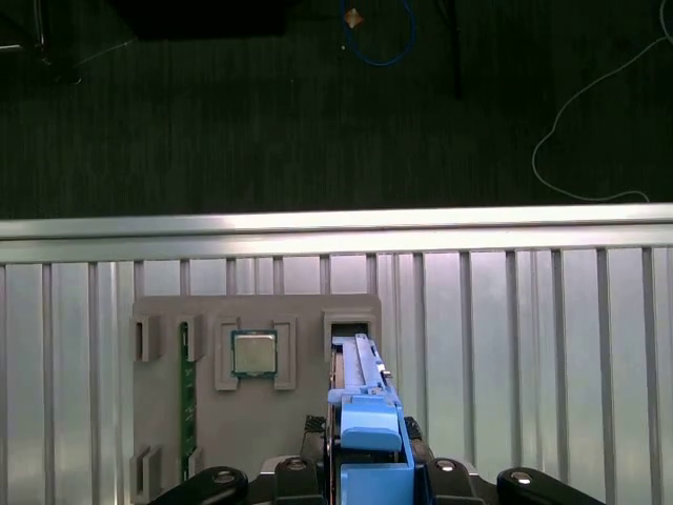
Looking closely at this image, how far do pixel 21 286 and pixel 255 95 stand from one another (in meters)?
0.96

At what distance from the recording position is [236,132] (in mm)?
1172

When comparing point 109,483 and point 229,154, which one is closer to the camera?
point 109,483

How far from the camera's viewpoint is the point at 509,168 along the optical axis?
1.19 meters

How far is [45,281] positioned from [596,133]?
1367mm

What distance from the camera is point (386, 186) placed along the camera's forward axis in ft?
3.86

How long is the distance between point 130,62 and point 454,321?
122.9 cm

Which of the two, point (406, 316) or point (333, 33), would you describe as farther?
point (333, 33)

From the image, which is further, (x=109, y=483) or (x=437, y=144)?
(x=437, y=144)

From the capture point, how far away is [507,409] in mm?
351

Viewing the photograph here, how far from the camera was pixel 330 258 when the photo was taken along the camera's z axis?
1.156 ft

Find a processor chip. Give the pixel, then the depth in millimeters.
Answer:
(253, 354), 330 millimeters

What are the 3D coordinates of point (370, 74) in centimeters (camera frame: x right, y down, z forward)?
(9.7, -52.2, 118.3)

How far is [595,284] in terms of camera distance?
1.164 feet

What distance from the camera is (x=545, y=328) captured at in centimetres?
35.4

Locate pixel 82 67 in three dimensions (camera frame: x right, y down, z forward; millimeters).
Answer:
(-723, -538, 1169)

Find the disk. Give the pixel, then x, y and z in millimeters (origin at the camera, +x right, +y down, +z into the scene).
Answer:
(363,405), at (9, 48, 136)

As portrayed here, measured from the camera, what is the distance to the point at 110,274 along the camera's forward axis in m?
0.35

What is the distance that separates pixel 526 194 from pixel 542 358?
0.95 m

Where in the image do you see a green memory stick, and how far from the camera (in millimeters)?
[187,400], 325 millimeters
